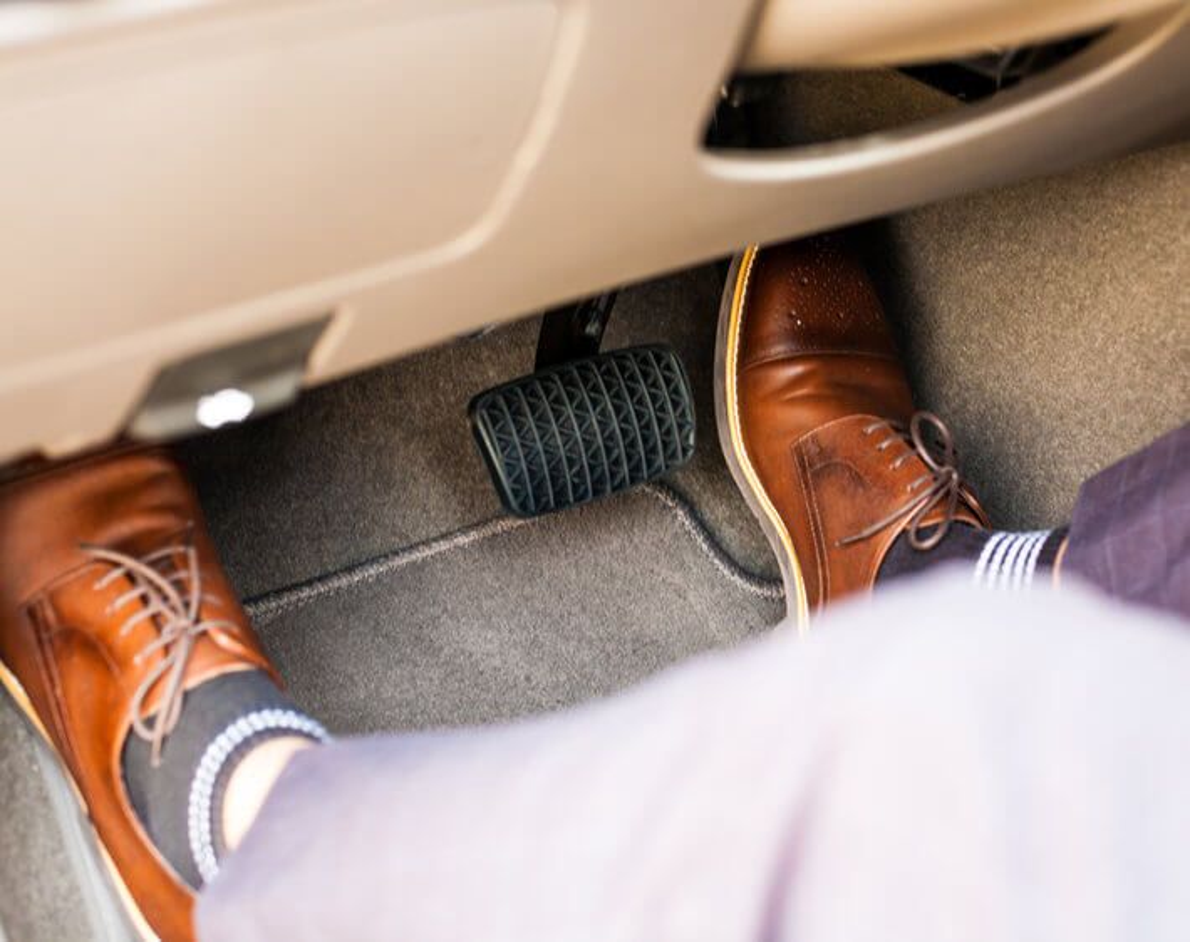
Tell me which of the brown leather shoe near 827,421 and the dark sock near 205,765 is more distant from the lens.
the brown leather shoe

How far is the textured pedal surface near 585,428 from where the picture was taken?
approximately 118.2 cm

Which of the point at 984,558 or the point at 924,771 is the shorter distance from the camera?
the point at 924,771

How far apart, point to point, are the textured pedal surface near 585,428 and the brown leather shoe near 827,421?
approximately 14.7 cm

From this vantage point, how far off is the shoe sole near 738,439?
approximately 125.4 cm

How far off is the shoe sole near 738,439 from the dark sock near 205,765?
approximately 37.5 cm

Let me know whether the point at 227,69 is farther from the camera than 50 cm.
yes

